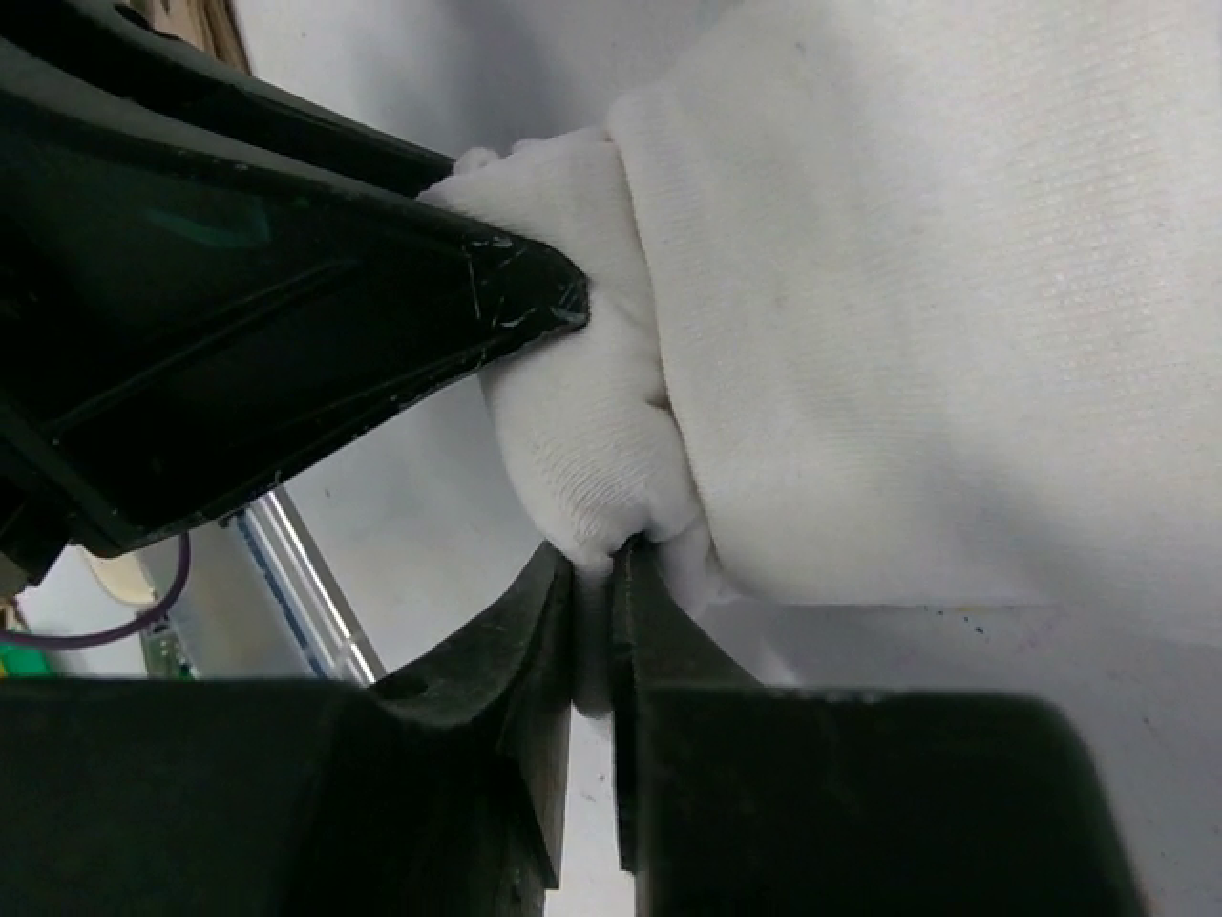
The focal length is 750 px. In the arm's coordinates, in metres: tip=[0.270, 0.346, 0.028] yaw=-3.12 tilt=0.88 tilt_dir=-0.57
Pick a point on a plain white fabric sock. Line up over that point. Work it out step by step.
Plain white fabric sock: pixel (898, 243)
Where the gripper would land: (652, 521)
Gap right in the picture: about 0.046 m
Gap up in the picture: about 0.062 m
Picture right, in the arm's axes = (cos(yaw), sin(yaw)) = (cos(-3.12), sin(-3.12)) = (-1.000, -0.022)
Picture up, in the arm's axes = (-sin(yaw), cos(yaw)) = (0.022, -1.000)
Move = gap right * picture right + gap up * picture up = 0.046 * (-1.000, -0.022) + 0.062 * (0.022, -1.000) = (-0.045, -0.063) m
New position = tip + move = (0.270, 0.346) + (-0.045, -0.063) = (0.225, 0.283) m
Distance to move = sqrt((-0.045)^2 + (-0.063)^2) = 0.077 m
Lined up to begin with (within 0.02 m)? 0.077 >= 0.02, so no
